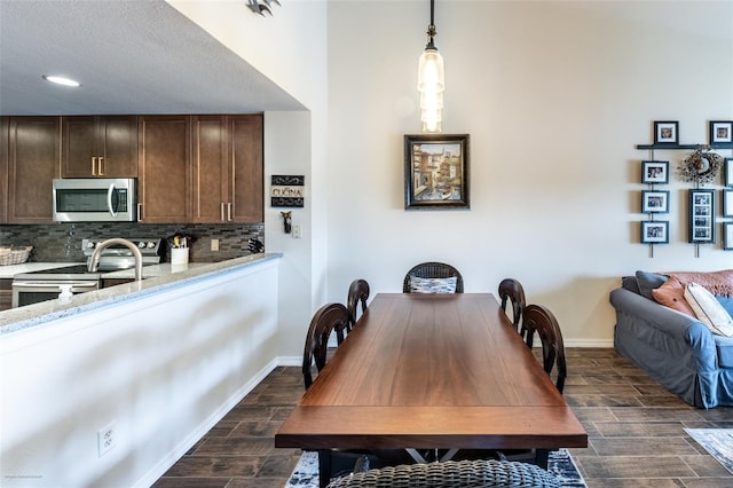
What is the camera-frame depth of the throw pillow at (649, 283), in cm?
354.5
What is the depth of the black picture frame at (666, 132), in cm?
382.0
